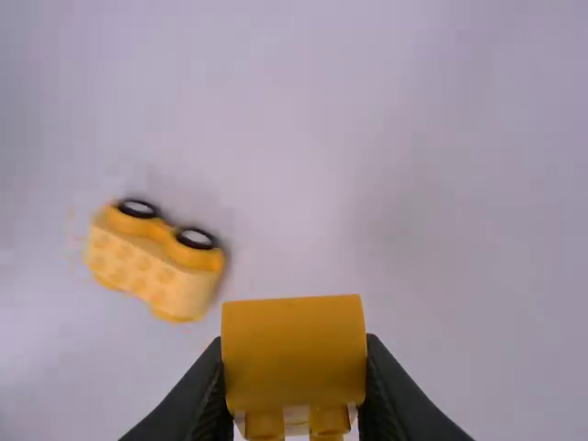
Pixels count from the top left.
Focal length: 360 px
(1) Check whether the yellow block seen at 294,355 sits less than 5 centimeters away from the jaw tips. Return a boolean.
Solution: True
